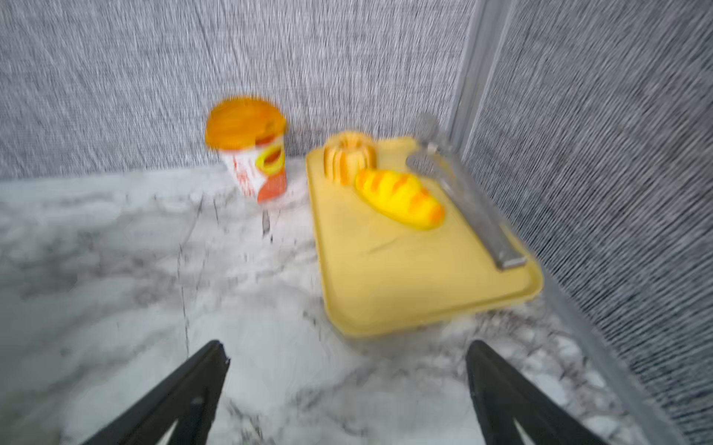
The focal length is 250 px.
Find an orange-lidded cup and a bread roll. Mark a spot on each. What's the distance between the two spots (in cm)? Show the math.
Orange-lidded cup: at (250, 149), depth ≈ 29.2 cm
Bread roll: at (399, 198), depth ≈ 31.1 cm
Offset in the image plane ≈ 18.5 cm
Depth offset = 31.1 - 29.2 = 1.9 cm
Total distance = √(offset in the image plane² + depth offset²) = √(18.5² + 1.9²) = 18.6 cm
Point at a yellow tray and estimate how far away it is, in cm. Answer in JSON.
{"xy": [404, 286], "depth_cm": 25.8}
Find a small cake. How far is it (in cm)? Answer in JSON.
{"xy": [350, 157], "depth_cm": 35.3}
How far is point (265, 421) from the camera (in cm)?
18.1
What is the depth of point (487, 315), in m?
0.236
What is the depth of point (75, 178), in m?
0.430
